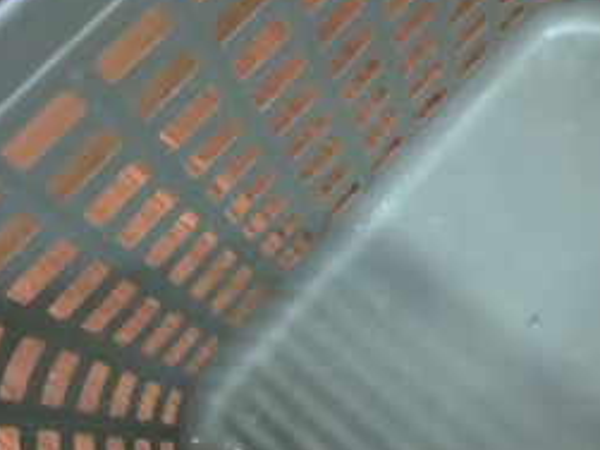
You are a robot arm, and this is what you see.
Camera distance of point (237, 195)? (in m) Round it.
Approximately 0.30 m
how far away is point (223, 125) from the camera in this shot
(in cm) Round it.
Approximately 27 cm
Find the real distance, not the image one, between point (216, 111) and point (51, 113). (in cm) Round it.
Approximately 6 cm
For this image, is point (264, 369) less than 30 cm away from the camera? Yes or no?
No
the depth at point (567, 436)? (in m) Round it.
Approximately 0.34 m
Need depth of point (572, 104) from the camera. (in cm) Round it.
Approximately 39 cm
